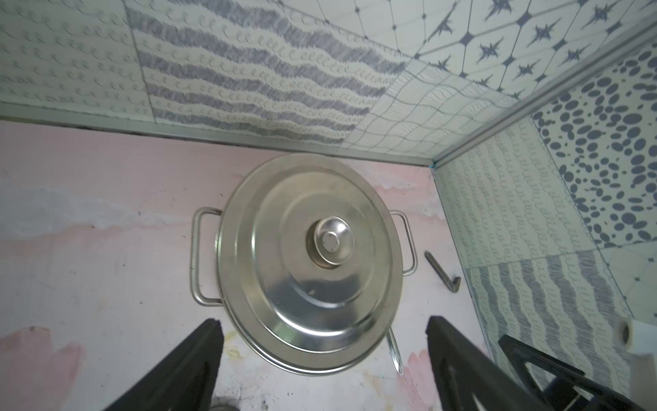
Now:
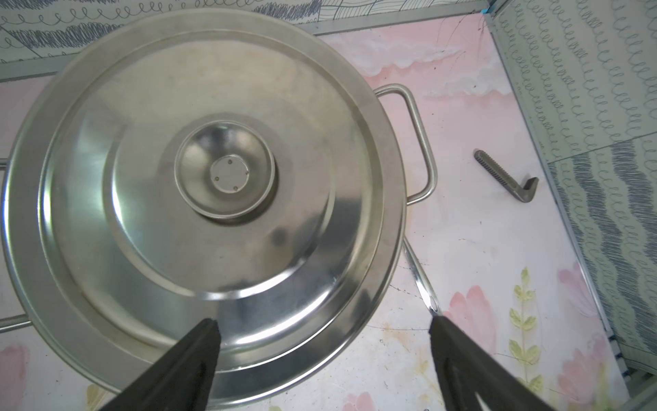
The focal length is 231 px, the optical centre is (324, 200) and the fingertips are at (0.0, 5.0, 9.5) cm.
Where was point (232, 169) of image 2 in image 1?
[331, 239]
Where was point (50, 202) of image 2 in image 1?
[255, 237]
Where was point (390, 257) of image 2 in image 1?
[396, 304]
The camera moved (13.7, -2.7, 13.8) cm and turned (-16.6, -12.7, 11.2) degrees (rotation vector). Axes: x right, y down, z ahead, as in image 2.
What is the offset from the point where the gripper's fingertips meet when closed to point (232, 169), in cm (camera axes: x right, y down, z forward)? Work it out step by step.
Same point in image 1: (331, 239)
Lens distortion: small
Without the rotation = (331, 239) rotated by (16.6, 12.7, -11.2) degrees = (384, 165)
Shift in x = 384 - 232 = 152 px
Pixels from centre = 384 - 324 = 60 px
Depth = (focal length × move right - pixels from centre × move ahead) / shift = (231 × 13.7 - 60 × 13.8) / 152 = (3164.7 - 828) / 152 = 2336.7 / 152 = 15.4 cm
Right of the camera ≈ -6.1 cm
Down from the camera ≈ -1.9 cm
Offset = (right, down, depth) - fingertips = (-6.1, -1.9, 15.4) - (0.0, 5.0, 9.5) = (-6.1, -6.9, 5.9) cm
Would closing now pinch that exact spot? no
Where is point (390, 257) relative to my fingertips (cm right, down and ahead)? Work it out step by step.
Same point in image 1: (396, 304)
Lens distortion: small
Without the rotation = (396, 304) rotated by (16.6, 12.7, -11.2) degrees = (463, 217)
Shift in x = 463 - 390 = 73 px
Pixels from centre = 463 - 324 = 139 px
Depth = (focal length × move right - pixels from centre × move ahead) / shift = (231 × 13.7 - 139 × 13.8) / 73 = (3164.7 - 1918.2) / 73 = 1246.5 / 73 = 17.1 cm
Right of the camera ≈ 4.9 cm
Down from the camera ≈ 4.0 cm
Offset = (right, down, depth) - fingertips = (4.9, 4.0, 17.1) - (0.0, 5.0, 9.5) = (4.9, -1.0, 7.6) cm
Would closing now pinch that exact spot? no
